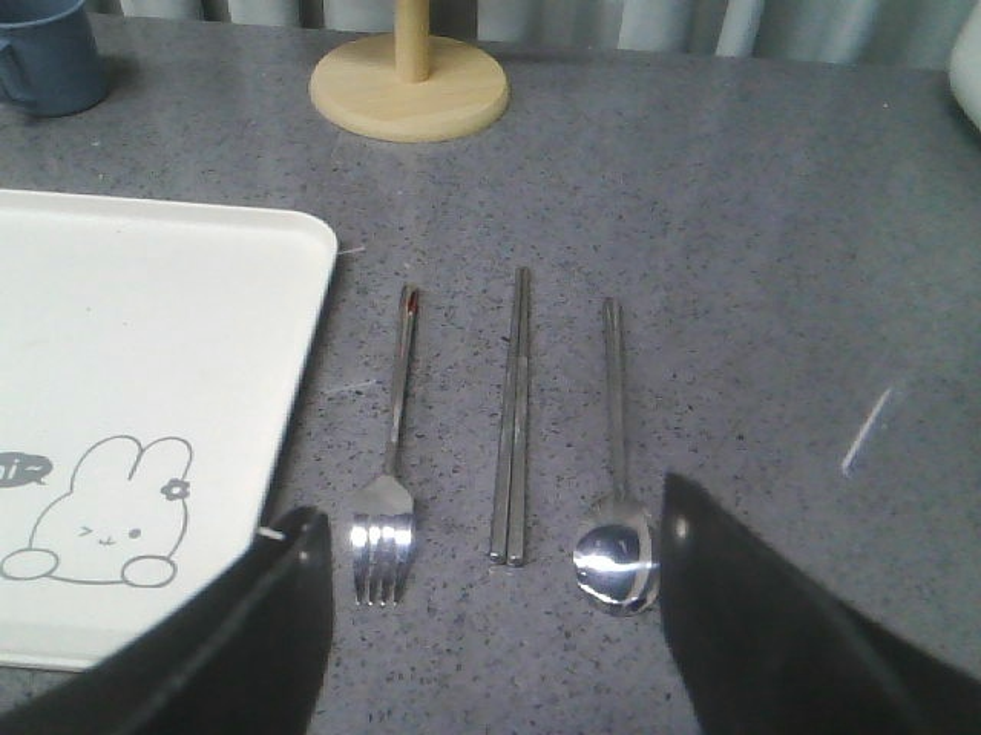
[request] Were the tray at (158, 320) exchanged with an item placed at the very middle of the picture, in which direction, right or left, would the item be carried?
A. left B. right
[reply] A
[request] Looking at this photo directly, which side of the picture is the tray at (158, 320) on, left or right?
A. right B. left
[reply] B
